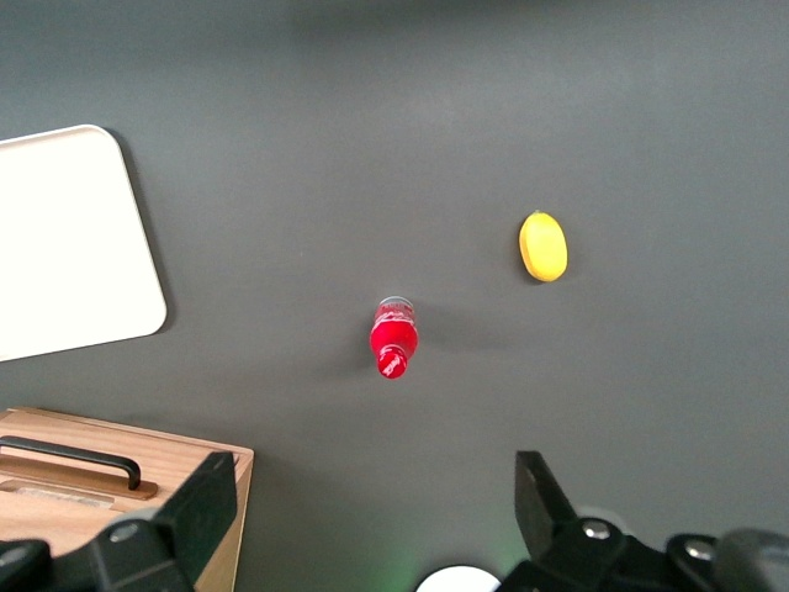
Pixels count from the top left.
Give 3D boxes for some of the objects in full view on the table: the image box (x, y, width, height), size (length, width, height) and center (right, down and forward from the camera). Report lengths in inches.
red bottle: [370, 296, 48, 84]; [1.8, 1.5, 7.6]; [0.0, 1.3, 20.4] in
yellow lemon: [519, 211, 48, 71]; [3.1, 2.0, 1.6]; [7.0, -2.4, 22.7] in

